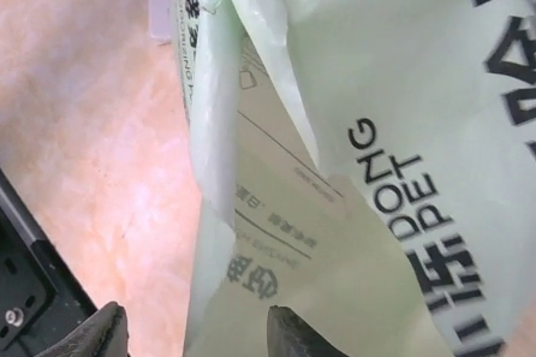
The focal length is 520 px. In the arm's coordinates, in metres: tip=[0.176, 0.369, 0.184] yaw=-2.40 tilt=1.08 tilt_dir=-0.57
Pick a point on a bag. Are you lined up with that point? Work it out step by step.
Bag: at (430, 124)
Going straight down, the gripper lands at: (332, 317)
Offset right in the picture: about 0.065 m
Offset up in the picture: about 0.038 m
Picture right, in the arm's axes = (cos(yaw), sin(yaw)) = (cos(-2.40), sin(-2.40)) = (-0.737, -0.675)
Picture up, in the arm's axes = (-sin(yaw), cos(yaw)) = (0.675, -0.737)
Move = offset right * picture right + offset up * picture up = 0.065 * (-0.737, -0.675) + 0.038 * (0.675, -0.737) = (-0.022, -0.072) m
Goal = tip + move = (0.176, 0.369) + (-0.022, -0.072) = (0.154, 0.297) m
Distance to move = sqrt((-0.022)^2 + (-0.072)^2) = 0.075 m
Lined up (within 0.02 m)? 0.075 >= 0.02, so no
